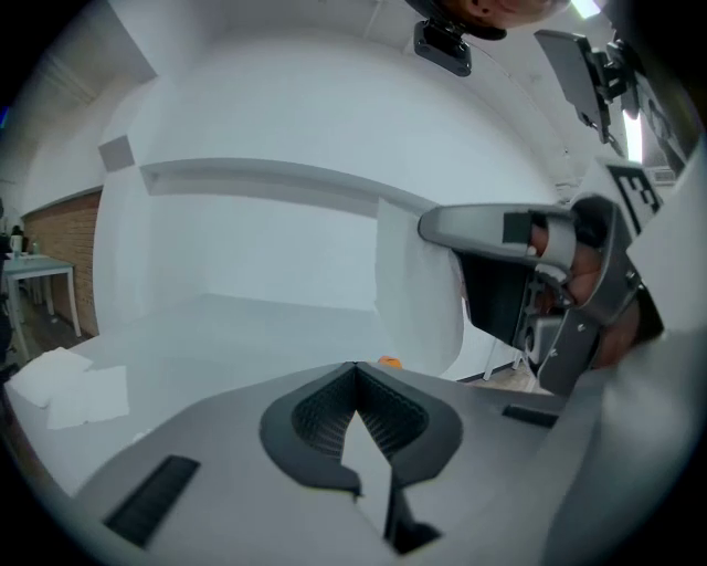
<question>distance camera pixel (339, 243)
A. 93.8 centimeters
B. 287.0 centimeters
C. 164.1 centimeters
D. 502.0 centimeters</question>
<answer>A. 93.8 centimeters</answer>
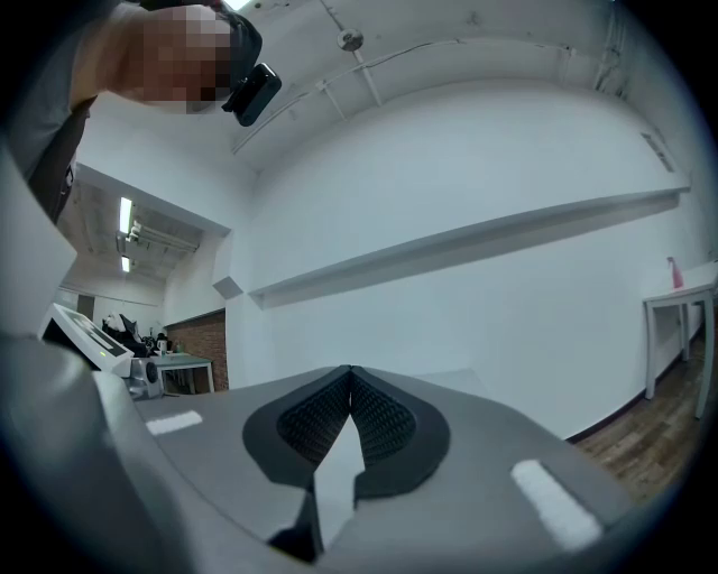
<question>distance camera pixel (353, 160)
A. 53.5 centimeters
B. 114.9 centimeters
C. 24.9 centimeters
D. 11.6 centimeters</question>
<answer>B. 114.9 centimeters</answer>
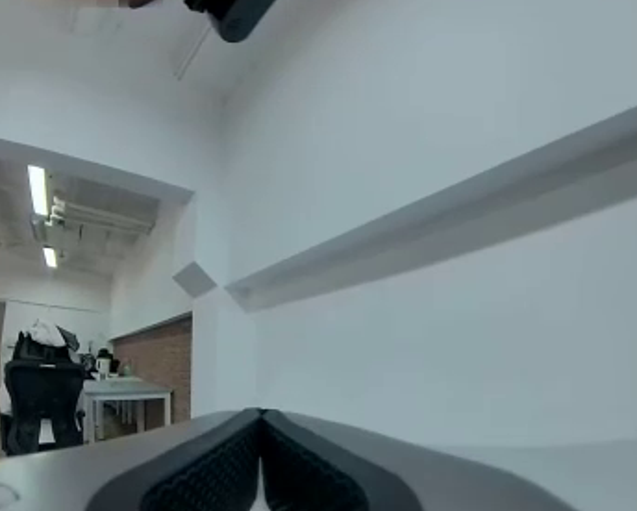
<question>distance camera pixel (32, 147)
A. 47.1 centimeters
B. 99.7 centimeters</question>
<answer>B. 99.7 centimeters</answer>
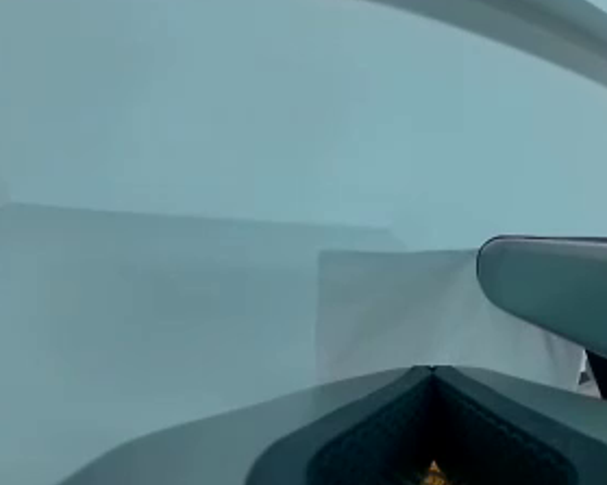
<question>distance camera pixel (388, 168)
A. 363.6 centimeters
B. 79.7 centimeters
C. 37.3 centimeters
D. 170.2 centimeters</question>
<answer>B. 79.7 centimeters</answer>
